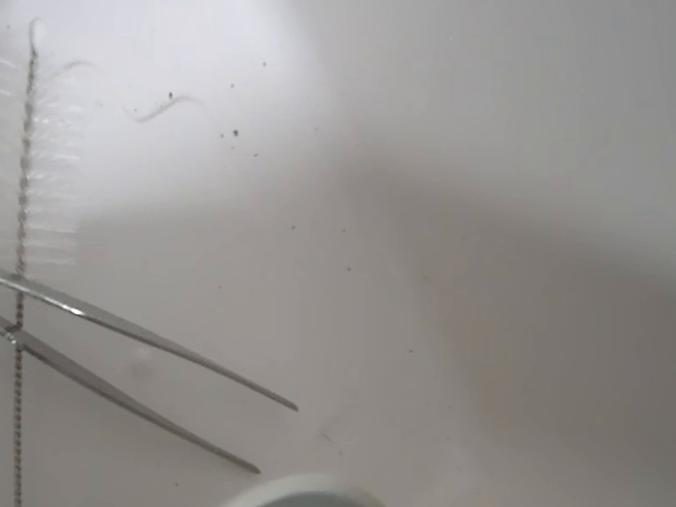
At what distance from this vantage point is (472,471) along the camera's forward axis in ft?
0.64

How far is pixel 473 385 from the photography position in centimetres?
18.7

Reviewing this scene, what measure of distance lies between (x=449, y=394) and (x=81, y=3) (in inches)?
5.80

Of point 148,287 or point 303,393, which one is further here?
point 303,393

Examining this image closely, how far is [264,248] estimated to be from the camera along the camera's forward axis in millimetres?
162

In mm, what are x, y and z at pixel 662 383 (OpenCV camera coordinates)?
(64, 27, 149)

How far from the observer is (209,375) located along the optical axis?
0.15 meters

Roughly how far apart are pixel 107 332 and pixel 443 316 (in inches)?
3.83

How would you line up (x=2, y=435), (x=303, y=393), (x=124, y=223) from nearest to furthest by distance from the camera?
1. (x=2, y=435)
2. (x=124, y=223)
3. (x=303, y=393)

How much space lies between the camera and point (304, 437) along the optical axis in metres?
0.17

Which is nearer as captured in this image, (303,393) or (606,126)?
(606,126)

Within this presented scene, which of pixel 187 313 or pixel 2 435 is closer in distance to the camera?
pixel 2 435

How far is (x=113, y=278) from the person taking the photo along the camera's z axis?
13.5 cm

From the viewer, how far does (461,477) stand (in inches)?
7.72

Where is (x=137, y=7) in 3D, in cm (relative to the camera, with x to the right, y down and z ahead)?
(-5.0, -5.8, 14.4)

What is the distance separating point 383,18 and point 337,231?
52 mm

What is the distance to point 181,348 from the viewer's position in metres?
0.14

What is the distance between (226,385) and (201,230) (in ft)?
0.13

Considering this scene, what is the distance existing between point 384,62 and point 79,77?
0.07 metres

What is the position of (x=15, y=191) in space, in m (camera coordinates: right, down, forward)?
(-0.074, -0.015, 0.122)

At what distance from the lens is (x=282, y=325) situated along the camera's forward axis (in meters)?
0.16

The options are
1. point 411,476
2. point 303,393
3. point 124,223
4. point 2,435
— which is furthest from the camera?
point 411,476

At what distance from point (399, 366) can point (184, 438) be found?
0.235ft
